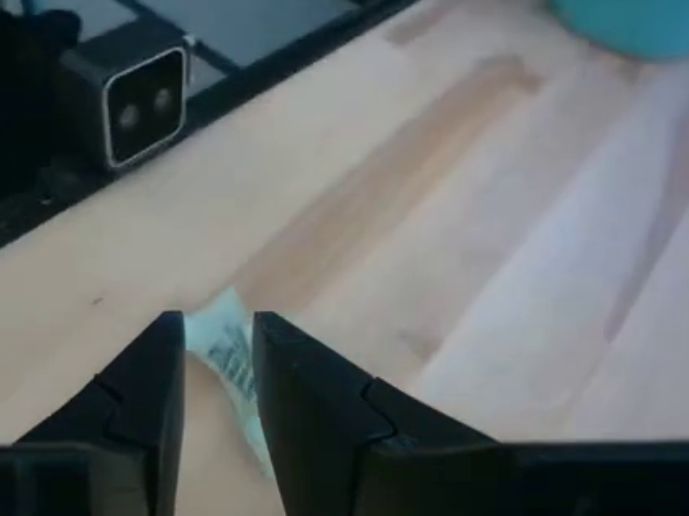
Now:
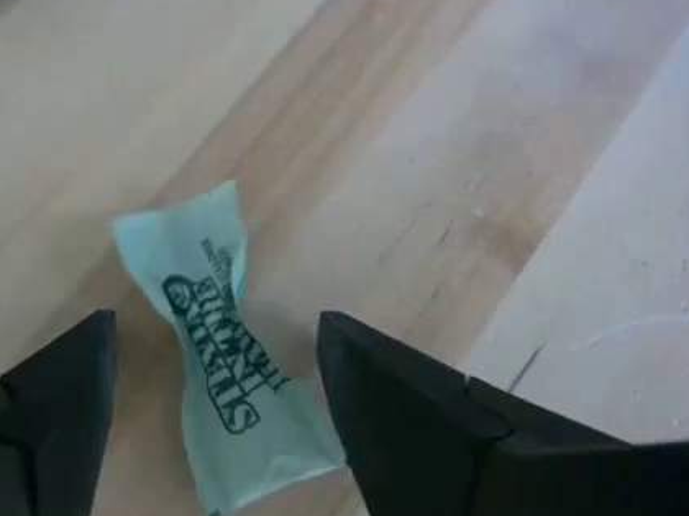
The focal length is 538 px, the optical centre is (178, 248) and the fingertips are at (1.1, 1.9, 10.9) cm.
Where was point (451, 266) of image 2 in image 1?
[384, 354]
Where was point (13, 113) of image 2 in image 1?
[130, 239]
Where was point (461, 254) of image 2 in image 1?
[390, 348]
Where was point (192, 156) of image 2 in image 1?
[233, 273]
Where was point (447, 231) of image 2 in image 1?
[381, 334]
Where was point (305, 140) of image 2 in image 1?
[302, 271]
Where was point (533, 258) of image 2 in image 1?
[436, 355]
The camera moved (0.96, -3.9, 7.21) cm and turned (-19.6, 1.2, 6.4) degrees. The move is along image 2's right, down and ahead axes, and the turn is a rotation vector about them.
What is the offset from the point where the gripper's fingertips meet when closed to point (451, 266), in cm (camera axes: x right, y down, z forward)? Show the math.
Same point in image 1: (384, 354)
Lens distortion: small
Corrected for the turn = (384, 354) rotated by (19.6, -1.2, -6.4) degrees = (371, 145)
Shift in y = 145 - 266 = -121 px
Pixels from centre = 145 - 248 = -103 px
Depth = (focal length * move down - pixels from centre * move ahead) / shift = (538 * (-3.9) - (-103) * 7.21) / (-121) = (-2098.2 - (-742.63)) / (-121) = -1355.57 / (-121) = 11.2 cm
Right of the camera = (x - centre x) * depth / focal length = (451 - 178) * 11.2 / 538 = 5.7 cm
Down from the camera = (y - centre y) * depth / focal length = (266 - 248) * 11.2 / 538 = 0.4 cm
Offset = (right, down, depth) - fingertips = (5.7, 0.4, 11.2) - (1.1, 1.9, 10.9) = (4.6, -1.5, 0.3) cm
Between the fingers? maybe
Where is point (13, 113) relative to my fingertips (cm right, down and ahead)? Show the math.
Same point in image 1: (130, 239)
Lens distortion: small
Corrected for the turn = (130, 239) rotated by (19.6, -1.2, -6.4) degrees = (103, 53)
Shift in x = 103 - 13 = 90 px
Pixels from centre = 103 - 178 = -75 px
Depth = (focal length * move right - pixels from centre * move ahead) / shift = (538 * 0.96 - (-75) * 7.21) / 90 = (516.48 - (-540.75)) / 90 = 1057.23 / 90 = 11.7 cm
Right of the camera = (x - centre x) * depth / focal length = (13 - 178) * 11.7 / 538 = -3.6 cm
Down from the camera = (y - centre y) * depth / focal length = (113 - 248) * 11.7 / 538 = -2.9 cm
Offset = (right, down, depth) - fingertips = (-3.6, -2.9, 11.7) - (1.1, 1.9, 10.9) = (-4.7, -4.8, 0.8) cm
Between the fingers? no
